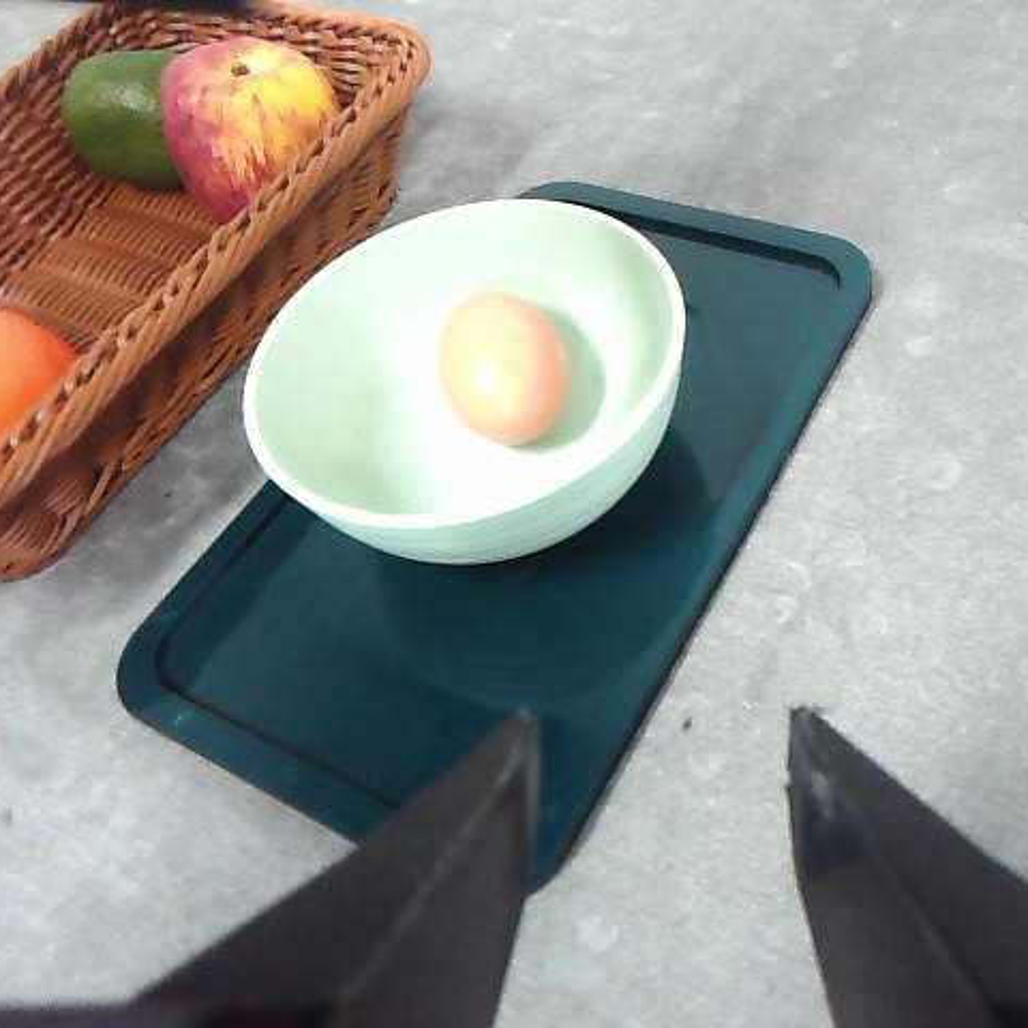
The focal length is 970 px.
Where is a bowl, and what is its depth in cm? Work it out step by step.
Pixel: (352, 427)
Endpoints: (245, 381), (677, 381)
Size in pixels = 677 − 245 = 432 px
Actual size ≈ 12.9 cm
Depth = focal length × actual size / size in pixels = 970 × 12.9 / 432 = 29.0 cm
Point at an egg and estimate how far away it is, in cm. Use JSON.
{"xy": [504, 358], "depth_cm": 31.2}
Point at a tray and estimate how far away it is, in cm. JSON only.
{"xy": [333, 669], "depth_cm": 30.1}
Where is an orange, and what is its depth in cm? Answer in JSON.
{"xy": [13, 363], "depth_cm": 33.0}
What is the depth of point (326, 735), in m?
0.287
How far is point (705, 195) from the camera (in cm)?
41.4
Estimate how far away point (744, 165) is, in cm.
42.2
